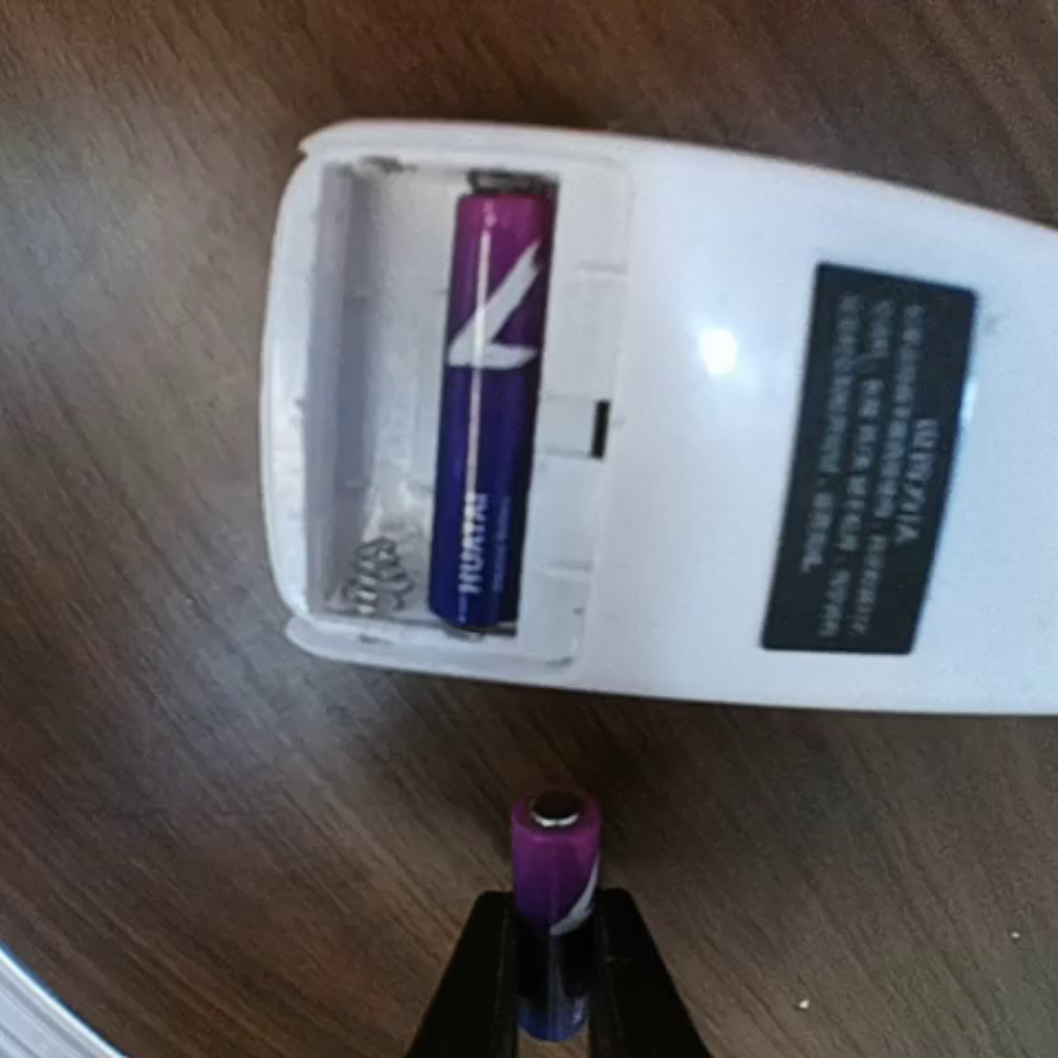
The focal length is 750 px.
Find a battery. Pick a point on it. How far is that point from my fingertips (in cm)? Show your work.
Where the fingertips would meet: at (551, 924), depth ≈ 9.2 cm
Battery: at (497, 298), depth ≈ 6.4 cm
Ahead = object depth − fingertip depth = 6.4 − 9.2 = -2.8 cm
Right of the fingertips ≈ -0.5 cm
Down from the fingertips ≈ -7.5 cm
Distance = √(ahead² + right² + down²) = √((-2.8)² + (-0.5)² + (-7.5)²) = 8.0 cm
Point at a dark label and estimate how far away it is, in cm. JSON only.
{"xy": [889, 336], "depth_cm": 6.1}
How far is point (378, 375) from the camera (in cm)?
6.9
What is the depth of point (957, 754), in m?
0.095
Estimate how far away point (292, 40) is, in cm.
7.1
